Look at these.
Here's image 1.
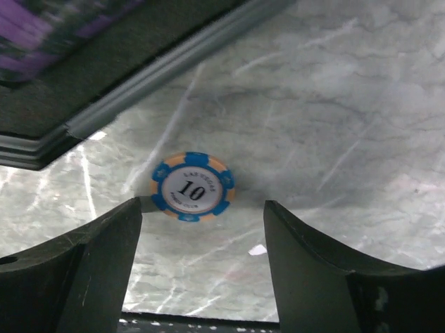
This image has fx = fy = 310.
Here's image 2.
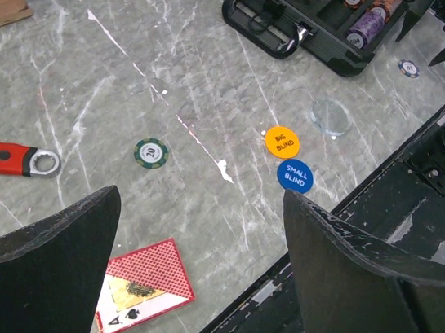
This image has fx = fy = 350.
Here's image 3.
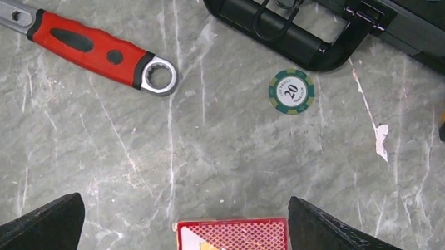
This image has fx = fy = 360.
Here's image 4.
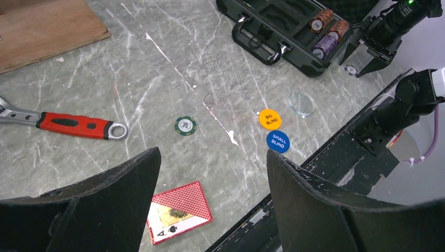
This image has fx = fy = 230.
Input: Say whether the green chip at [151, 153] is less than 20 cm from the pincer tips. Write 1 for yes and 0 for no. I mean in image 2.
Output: 0
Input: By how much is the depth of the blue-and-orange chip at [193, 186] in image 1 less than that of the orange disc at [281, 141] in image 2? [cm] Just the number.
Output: 32.6
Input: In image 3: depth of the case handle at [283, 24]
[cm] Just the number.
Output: 29.4
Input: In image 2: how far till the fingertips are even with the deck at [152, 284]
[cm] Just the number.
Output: 3.5
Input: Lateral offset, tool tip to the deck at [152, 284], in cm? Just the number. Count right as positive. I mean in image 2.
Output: -5.4
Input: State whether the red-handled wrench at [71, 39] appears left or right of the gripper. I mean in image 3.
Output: left
